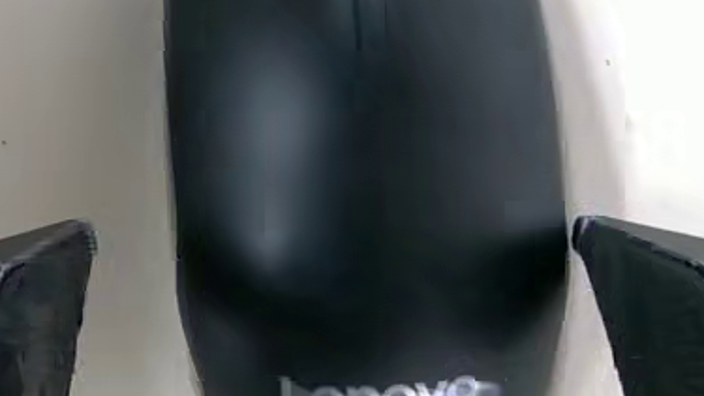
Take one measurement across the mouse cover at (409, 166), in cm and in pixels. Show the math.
Actual span ~ 5.8 cm
Opposite edges: (172, 180), (562, 157)
Span in pixels = sqrt((562 - 172)**2 + (180 - 157)**2) = 391 px
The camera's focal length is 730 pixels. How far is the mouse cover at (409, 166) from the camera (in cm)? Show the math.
Distance = focal length * actual span / span in pixels = 730 * 5.8 / 391 = 10.8 cm
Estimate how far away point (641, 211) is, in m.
0.121
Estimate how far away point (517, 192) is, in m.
0.102
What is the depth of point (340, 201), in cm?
10.0
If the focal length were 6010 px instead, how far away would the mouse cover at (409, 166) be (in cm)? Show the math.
Distance = focal length * actual span / span in pixels = 6010 * 5.8 / 391 = 89.2 cm
